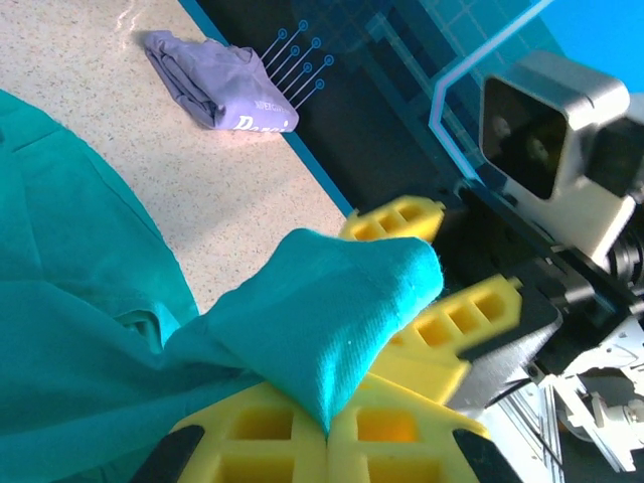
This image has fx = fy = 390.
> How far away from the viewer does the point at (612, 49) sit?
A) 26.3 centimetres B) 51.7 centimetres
B)
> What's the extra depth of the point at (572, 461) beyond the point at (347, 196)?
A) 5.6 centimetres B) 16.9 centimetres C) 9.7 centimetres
B)
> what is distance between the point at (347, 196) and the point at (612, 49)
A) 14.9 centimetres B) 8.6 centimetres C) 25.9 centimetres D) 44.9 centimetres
D)
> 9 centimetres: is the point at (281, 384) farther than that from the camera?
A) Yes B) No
B)
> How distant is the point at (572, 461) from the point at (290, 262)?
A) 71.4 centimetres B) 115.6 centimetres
B)
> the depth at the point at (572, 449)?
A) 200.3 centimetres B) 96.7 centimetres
B)
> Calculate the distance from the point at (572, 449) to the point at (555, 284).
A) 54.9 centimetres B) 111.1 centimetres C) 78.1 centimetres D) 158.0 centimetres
B)
